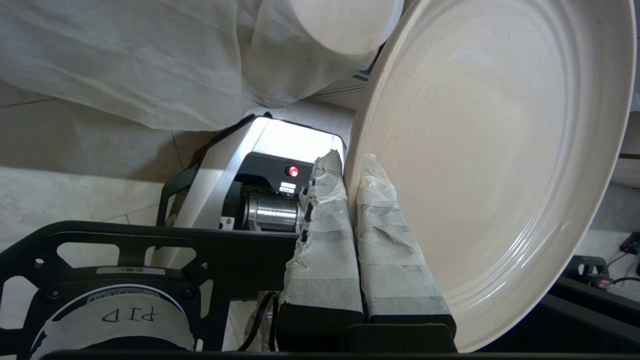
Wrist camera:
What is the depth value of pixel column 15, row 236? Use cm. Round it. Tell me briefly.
That's 77 cm.
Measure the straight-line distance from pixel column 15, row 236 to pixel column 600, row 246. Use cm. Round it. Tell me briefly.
The distance is about 278 cm.
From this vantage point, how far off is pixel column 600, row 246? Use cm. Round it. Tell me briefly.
The camera is 200 cm from pixel column 600, row 246.
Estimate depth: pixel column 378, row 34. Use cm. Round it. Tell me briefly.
60 cm, roughly.
